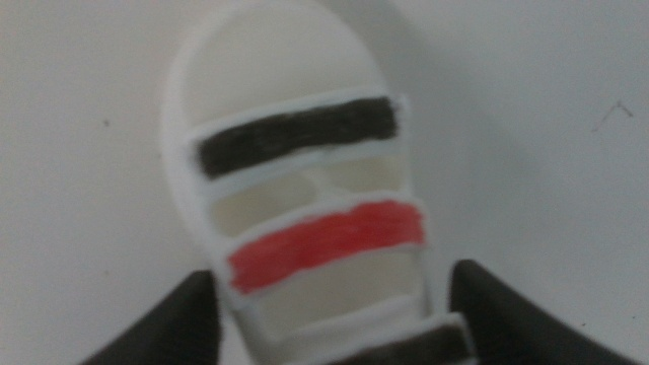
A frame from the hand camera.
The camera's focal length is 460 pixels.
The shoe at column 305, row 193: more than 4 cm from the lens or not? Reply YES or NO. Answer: YES
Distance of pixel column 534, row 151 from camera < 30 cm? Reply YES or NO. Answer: YES
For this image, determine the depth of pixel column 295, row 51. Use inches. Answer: 4.0 in
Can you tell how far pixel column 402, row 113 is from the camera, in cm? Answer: 12.6 cm
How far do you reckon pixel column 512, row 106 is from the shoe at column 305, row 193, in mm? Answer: 77 mm
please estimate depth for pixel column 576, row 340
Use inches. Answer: 3.1 in
